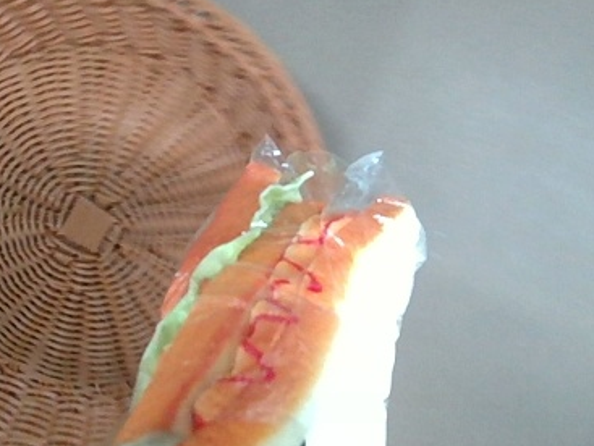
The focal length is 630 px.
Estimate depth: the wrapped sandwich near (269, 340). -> 12.9 cm
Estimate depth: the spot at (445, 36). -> 38.6 cm
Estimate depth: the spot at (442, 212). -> 39.9 cm
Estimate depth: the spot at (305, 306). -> 13.9 cm
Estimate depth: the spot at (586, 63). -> 38.9 cm
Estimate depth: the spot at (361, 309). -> 15.1 cm
